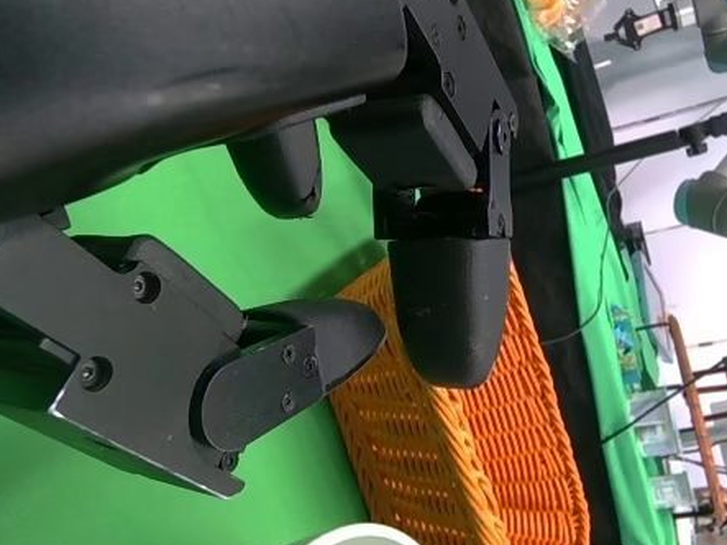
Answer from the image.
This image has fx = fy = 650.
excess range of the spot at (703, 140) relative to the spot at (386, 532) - 0.54 meters
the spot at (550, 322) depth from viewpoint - 0.91 meters
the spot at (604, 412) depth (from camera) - 0.93 meters
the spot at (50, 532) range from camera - 0.21 meters
